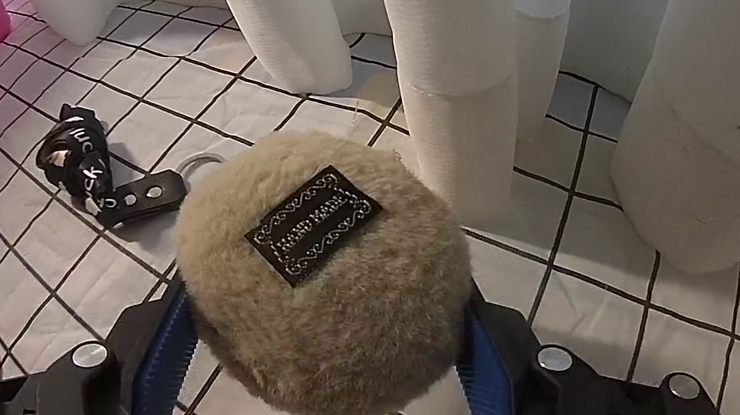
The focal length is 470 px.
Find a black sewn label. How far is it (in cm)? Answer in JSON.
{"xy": [313, 227], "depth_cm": 9.6}
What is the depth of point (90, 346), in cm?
7.6
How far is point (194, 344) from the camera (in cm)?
10.2
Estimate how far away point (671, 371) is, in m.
0.132
